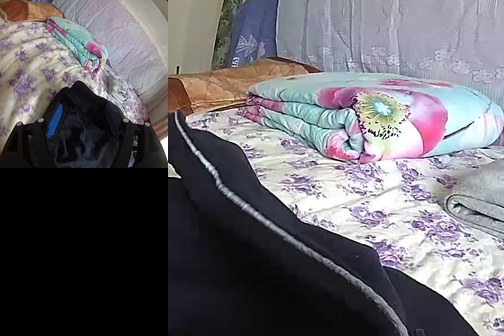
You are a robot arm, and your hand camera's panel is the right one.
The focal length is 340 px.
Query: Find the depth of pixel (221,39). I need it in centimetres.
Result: 174.8 centimetres
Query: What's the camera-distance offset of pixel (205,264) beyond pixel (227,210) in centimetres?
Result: 3.1 centimetres
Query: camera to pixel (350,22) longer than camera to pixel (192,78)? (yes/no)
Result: yes
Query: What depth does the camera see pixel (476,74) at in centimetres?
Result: 78.5 centimetres
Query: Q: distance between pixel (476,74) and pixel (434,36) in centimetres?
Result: 16.0 centimetres
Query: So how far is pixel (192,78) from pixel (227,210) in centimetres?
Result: 75.3 centimetres
